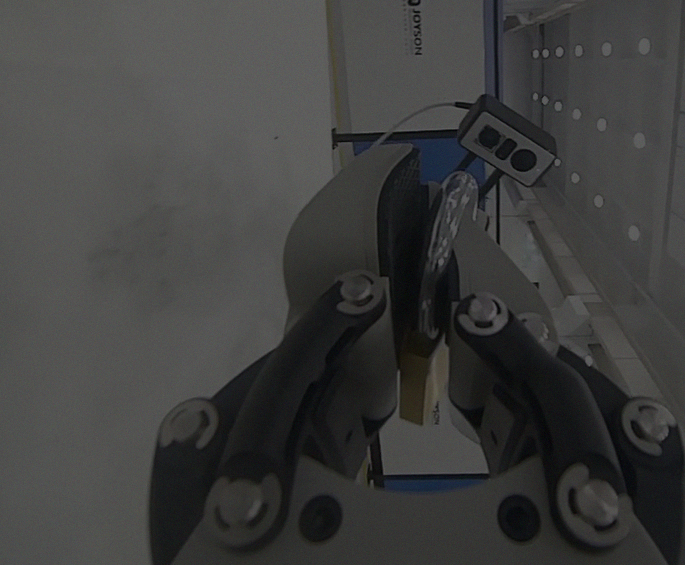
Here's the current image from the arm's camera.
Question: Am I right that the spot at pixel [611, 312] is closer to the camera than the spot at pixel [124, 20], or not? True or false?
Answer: false

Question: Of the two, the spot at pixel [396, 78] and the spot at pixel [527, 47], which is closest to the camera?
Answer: the spot at pixel [396, 78]

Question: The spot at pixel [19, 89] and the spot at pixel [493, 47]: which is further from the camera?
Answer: the spot at pixel [493, 47]

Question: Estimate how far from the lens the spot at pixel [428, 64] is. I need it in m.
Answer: 2.81 metres

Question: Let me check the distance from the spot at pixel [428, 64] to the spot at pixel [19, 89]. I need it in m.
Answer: 3.00 metres

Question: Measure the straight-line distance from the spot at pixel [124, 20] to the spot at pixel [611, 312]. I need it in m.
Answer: 6.60 metres

